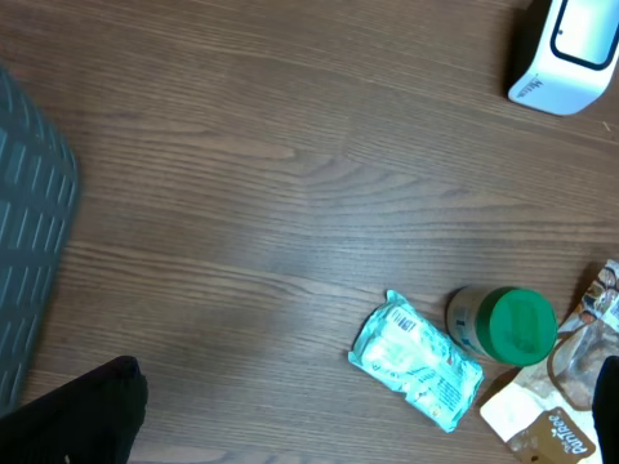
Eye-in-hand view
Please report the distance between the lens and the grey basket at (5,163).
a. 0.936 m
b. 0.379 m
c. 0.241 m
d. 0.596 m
c
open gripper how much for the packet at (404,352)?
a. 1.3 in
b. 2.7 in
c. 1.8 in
b
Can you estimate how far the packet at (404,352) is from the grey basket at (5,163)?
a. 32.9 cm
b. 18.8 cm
a
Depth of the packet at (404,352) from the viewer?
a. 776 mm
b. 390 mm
b
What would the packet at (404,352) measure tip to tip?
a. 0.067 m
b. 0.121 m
b
